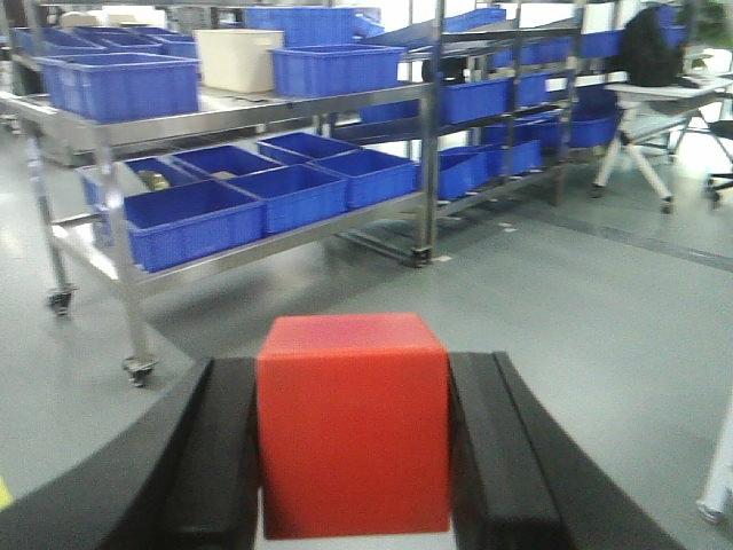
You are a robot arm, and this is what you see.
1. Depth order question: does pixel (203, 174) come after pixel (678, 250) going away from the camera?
No.
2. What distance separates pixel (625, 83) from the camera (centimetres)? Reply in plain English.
The camera is 352 centimeters from pixel (625, 83).
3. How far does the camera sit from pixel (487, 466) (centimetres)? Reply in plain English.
That's 8 centimeters.
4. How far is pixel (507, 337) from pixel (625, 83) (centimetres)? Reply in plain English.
approx 222 centimeters
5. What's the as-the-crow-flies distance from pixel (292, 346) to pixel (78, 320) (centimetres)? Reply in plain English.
roughly 243 centimeters
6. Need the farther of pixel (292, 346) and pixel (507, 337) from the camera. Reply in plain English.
The farther one is pixel (507, 337).
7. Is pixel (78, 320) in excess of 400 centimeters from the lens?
No.
